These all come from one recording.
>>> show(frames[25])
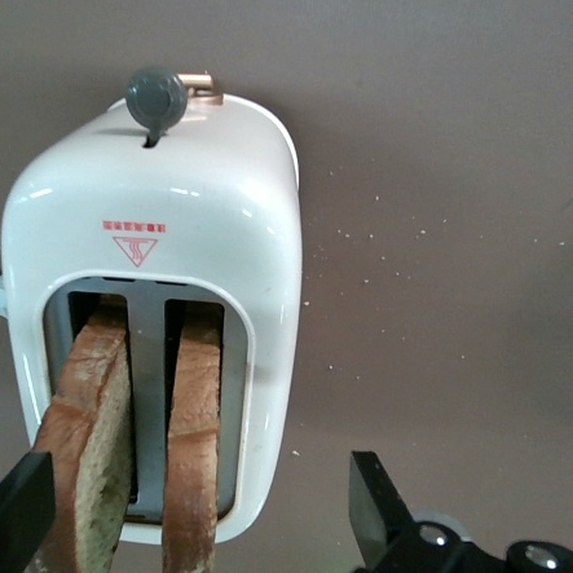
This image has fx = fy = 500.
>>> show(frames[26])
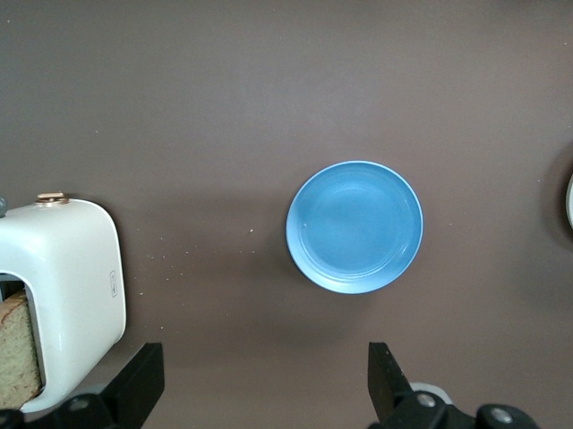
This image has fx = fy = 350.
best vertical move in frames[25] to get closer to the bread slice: down
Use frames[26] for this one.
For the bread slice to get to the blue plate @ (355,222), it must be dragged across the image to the right.
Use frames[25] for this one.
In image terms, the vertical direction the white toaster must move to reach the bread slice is down.
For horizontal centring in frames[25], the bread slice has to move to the right.
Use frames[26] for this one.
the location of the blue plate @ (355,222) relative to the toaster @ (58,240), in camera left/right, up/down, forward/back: 35.3 cm right, 1.8 cm up and 13.9 cm forward
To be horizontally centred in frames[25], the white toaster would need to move right.
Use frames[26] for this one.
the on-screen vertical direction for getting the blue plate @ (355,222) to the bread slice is down
